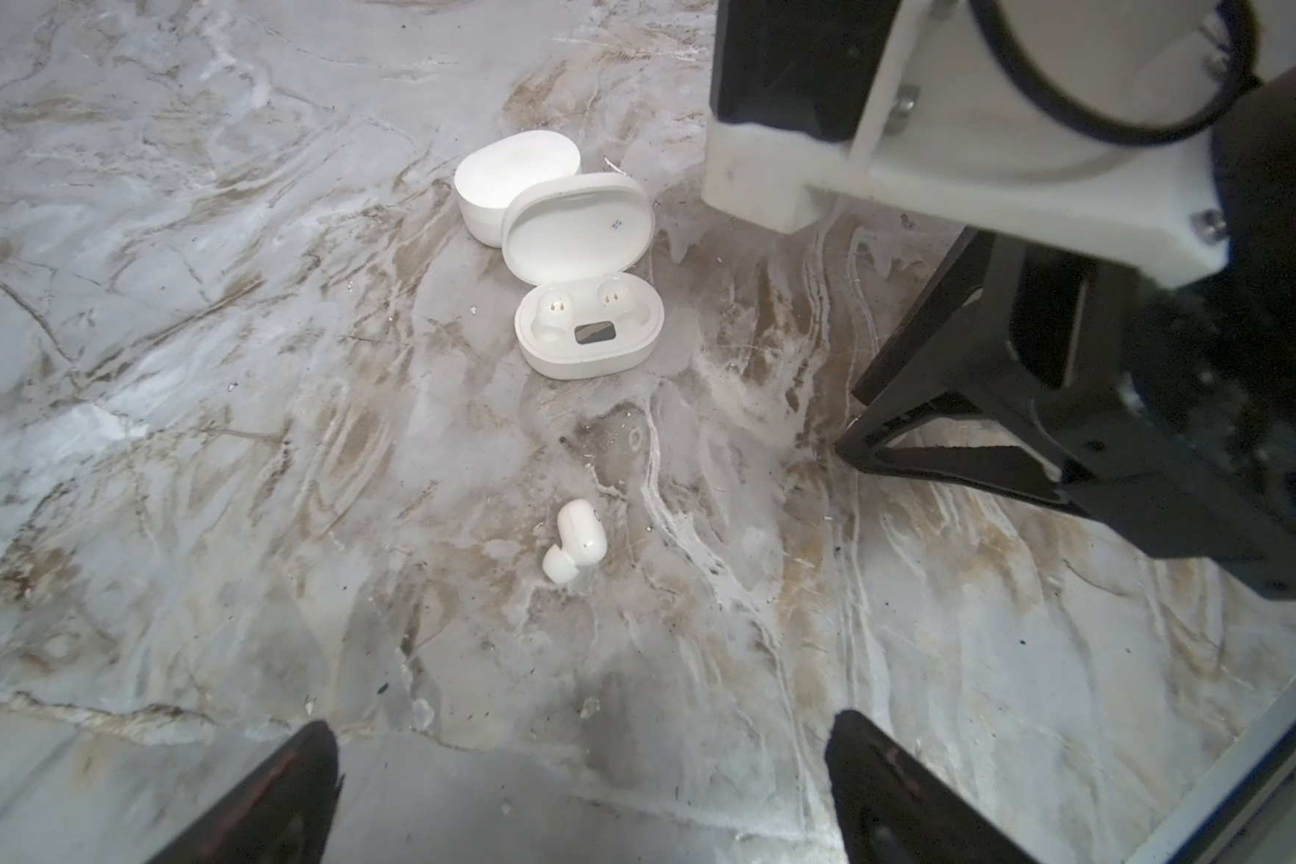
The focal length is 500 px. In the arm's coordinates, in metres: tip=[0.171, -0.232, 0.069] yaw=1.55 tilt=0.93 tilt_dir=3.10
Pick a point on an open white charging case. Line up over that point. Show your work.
Open white charging case: pixel (590, 338)
Spot straight below the gripper: (571, 747)
Gap right in the image ≈ 0.007 m
Gap up in the image ≈ 0.130 m
Image right, in the arm's axes = (cos(yaw), sin(yaw)) = (cos(1.55), sin(1.55)) = (0.021, 1.000)
Image up, in the arm's axes = (-sin(yaw), cos(yaw)) = (-1.000, 0.021)
Move = gap right * image right + gap up * image up = 0.007 * (0.021, 1.000) + 0.130 * (-1.000, 0.021) = (-0.130, 0.010) m
Target = tip + move = (0.171, -0.232) + (-0.130, 0.010) = (0.041, -0.222) m
Distance to move = sqrt((-0.130)^2 + 0.010^2) = 0.130 m
Lined up before the move (within 0.02 m)? 0.130 >= 0.02, so no
